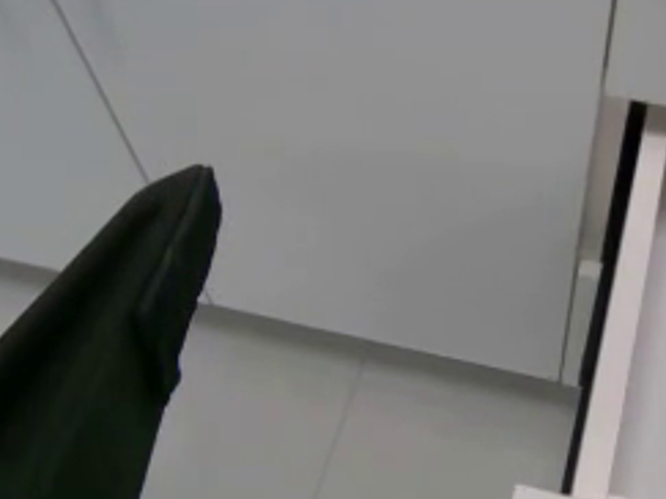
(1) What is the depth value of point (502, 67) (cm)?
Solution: Roughly 57.6 centimetres.
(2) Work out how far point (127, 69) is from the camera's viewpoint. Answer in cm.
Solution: 71.7 centimetres from the camera.
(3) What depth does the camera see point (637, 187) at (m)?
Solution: It's roughly 0.564 metres from the lens.
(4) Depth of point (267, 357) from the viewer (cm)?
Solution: It's about 107.7 centimetres away.
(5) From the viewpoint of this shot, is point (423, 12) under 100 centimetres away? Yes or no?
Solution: yes
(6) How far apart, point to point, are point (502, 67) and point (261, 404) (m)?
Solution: The distance is about 0.584 metres.
